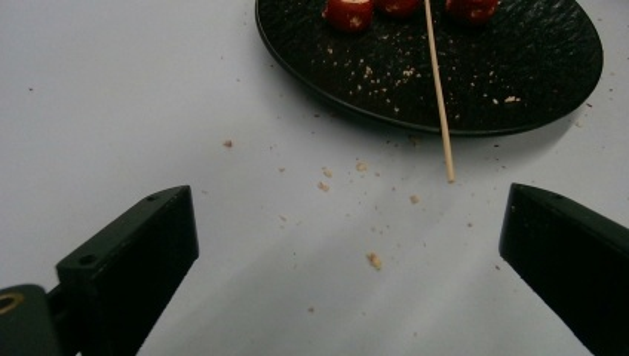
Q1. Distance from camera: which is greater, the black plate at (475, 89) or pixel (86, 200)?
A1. the black plate at (475, 89)

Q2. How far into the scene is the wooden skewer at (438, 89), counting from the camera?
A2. about 163 mm

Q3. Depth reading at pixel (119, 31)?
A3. about 211 mm

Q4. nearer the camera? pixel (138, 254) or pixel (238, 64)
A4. pixel (138, 254)

